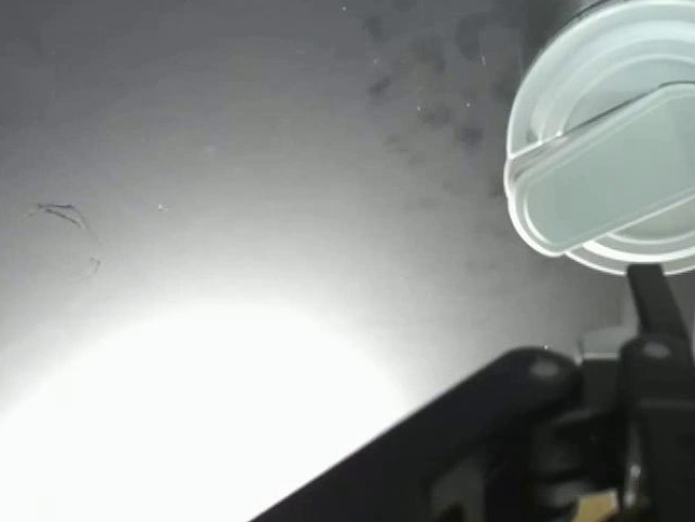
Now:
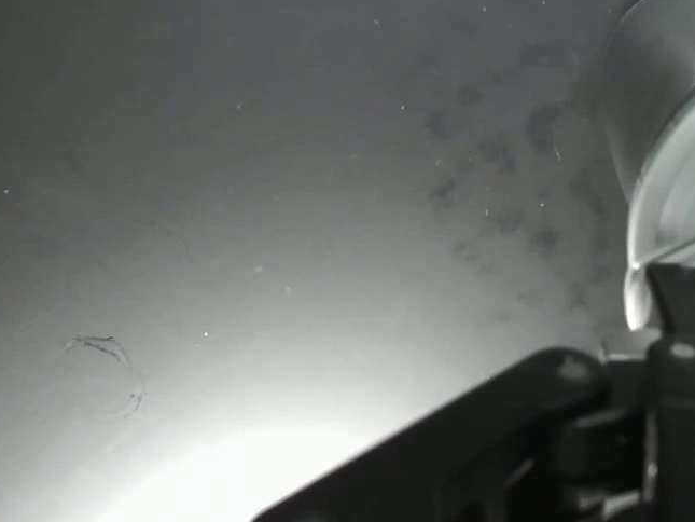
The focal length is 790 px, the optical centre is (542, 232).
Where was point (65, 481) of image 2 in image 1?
[29, 335]
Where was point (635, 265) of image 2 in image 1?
[511, 157]
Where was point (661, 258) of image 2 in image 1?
[530, 150]
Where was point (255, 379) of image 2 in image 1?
[207, 249]
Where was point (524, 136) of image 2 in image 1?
[453, 42]
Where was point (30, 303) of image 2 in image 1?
out of view
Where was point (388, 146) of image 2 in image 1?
[330, 43]
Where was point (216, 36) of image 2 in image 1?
out of view
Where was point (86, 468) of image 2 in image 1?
[49, 324]
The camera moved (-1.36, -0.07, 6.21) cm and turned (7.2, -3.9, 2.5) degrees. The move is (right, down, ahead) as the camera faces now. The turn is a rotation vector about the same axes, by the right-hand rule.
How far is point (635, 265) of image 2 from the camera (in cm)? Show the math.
Match in image 1: (511, 157)
Lens distortion: small
Corrected for the turn = (511, 157) rotated by (-7.2, 3.9, -2.5) degrees = (564, 257)
Disparity in x = 564 - 635 = -71 px
Pixels from centre = 564 - 542 = 22 px
Depth = (focal length * move right - pixels from centre * move ahead) / disparity = (790 * (-1.36) - 22 * 6.21) / (-71) = (-1074.4 - 136.62) / (-71) = -1211.02 / (-71) = 17.1 cm
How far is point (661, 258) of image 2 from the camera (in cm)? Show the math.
Match in image 1: (530, 150)
Lens distortion: small
Corrected for the turn = (530, 150) rotated by (-7.2, 3.9, -2.5) degrees = (582, 249)
Disparity in x = 582 - 661 = -79 px
Pixels from centre = 582 - 542 = 40 px
Depth = (focal length * move right - pixels from centre * move ahead) / disparity = (790 * (-1.36) - 40 * 6.21) / (-79) = (-1074.4 - 248.4) / (-79) = -1322.8 / (-79) = 16.7 cm
